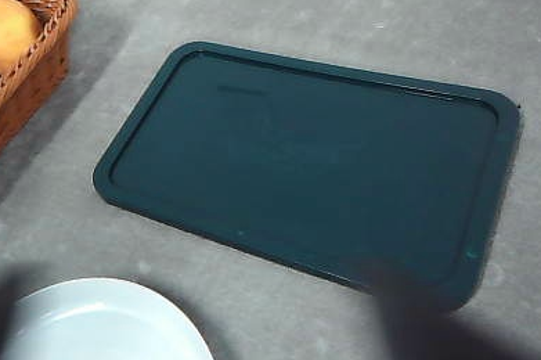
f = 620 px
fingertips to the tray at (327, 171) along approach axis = 11.0 inches
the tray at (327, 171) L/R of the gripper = right
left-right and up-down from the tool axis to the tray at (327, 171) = 3.5 inches right / 4.3 inches down
